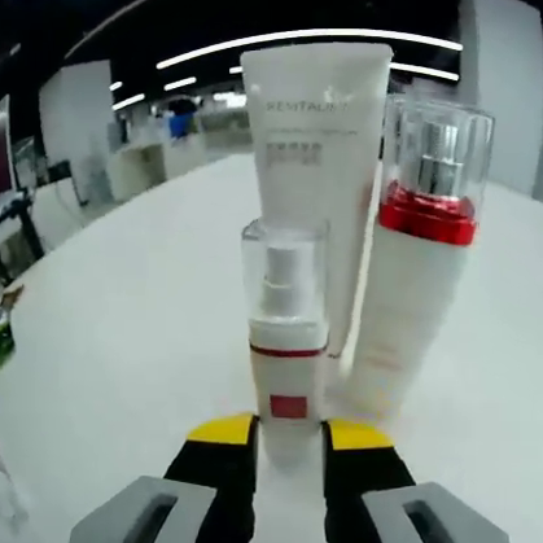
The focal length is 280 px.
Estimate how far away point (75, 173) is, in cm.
272.3
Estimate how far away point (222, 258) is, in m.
0.311
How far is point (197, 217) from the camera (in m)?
0.424
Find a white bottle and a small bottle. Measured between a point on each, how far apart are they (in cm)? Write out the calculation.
White bottle: pixel (439, 141), depth ≈ 7.2 cm
Small bottle: pixel (284, 259), depth ≈ 7.1 cm
Gap in the image plane ≈ 6.7 cm
Depth gap = 7.2 - 7.1 = 0.1 cm
Straight-line distance = √(gap in the image plane² + depth gap²) = √(6.7² + 0.1²) = 6.7 cm
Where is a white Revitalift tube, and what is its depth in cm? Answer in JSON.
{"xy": [318, 93], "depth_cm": 7.8}
